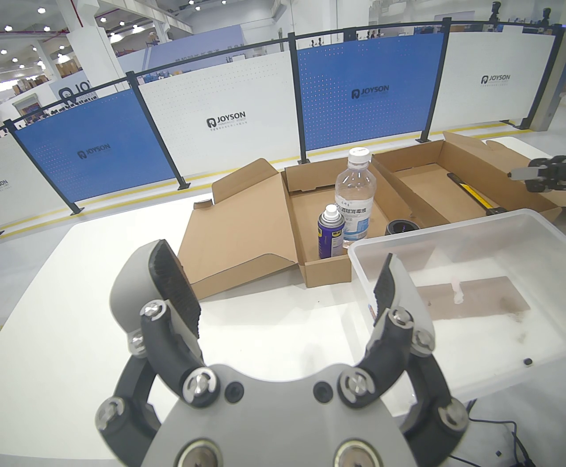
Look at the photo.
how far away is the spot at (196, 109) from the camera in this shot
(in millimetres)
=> Somewhere near 2044mm.
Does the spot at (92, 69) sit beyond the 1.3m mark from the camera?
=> Yes
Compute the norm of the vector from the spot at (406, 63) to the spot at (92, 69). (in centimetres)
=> It comes to 336.6cm.
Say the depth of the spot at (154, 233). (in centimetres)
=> The spot at (154, 233) sits about 55.3cm away.
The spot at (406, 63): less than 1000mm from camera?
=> No
